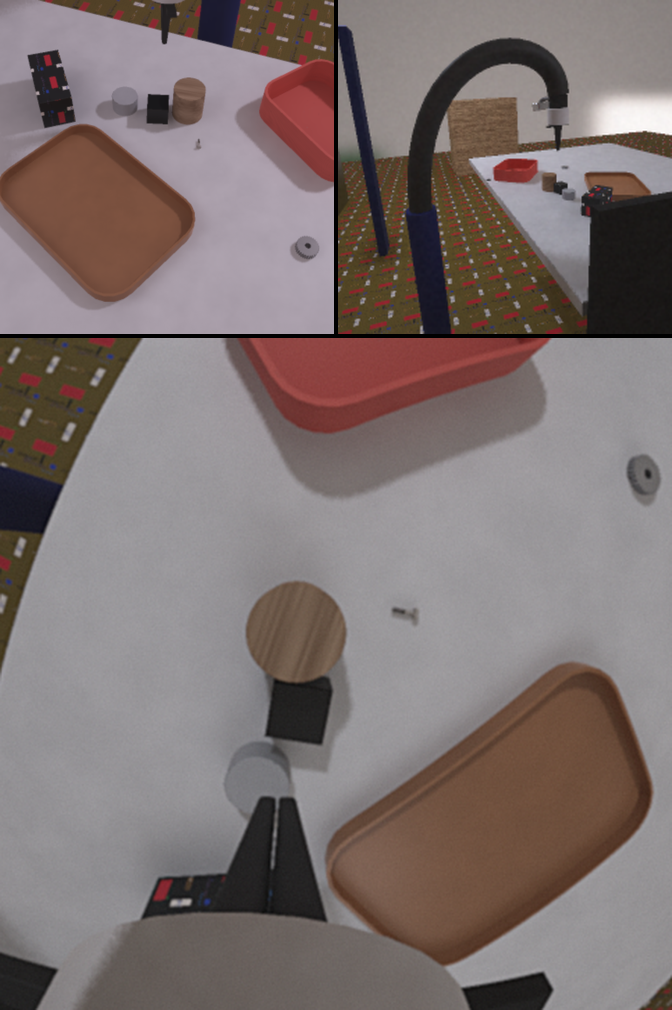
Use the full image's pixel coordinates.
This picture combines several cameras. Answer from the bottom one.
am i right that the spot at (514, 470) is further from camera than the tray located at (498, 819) no
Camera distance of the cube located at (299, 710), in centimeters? approximately 25.4 cm
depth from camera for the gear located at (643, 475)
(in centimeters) approximately 26.2 cm
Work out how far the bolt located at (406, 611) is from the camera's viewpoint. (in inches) approximately 10.8 in
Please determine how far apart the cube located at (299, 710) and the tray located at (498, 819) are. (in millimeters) approximately 185 mm
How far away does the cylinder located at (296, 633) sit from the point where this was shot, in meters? approximately 0.221 m
